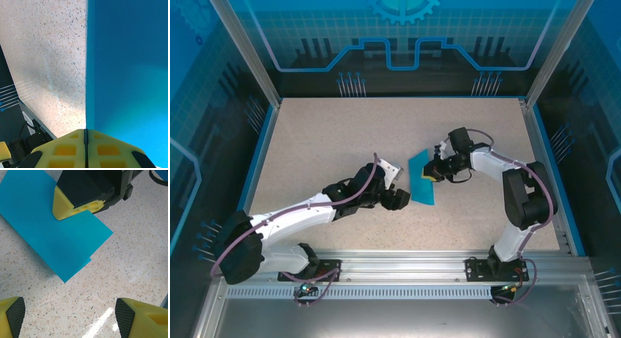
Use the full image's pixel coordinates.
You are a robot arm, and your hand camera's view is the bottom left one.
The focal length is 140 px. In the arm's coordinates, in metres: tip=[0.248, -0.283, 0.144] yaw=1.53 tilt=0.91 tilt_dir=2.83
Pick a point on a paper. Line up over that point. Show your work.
Paper: at (44, 233)
Spot straight below the gripper: (42, 307)
Offset right in the image: about -0.014 m
Offset up in the image: about 0.095 m
Image right, in the arm's axes = (cos(yaw), sin(yaw)) = (cos(1.53), sin(1.53)) = (0.041, 0.999)
Image up, in the arm's axes = (-sin(yaw), cos(yaw)) = (-0.999, 0.041)
Move = offset right * image right + offset up * image up = -0.014 * (0.041, 0.999) + 0.095 * (-0.999, 0.041) = (-0.095, -0.010) m
New position = tip + move = (0.248, -0.283) + (-0.095, -0.010) = (0.153, -0.293) m
Distance to move = sqrt((-0.095)^2 + (-0.010)^2) = 0.096 m
Already lined up (within 0.02 m)? 0.096 >= 0.02, so no
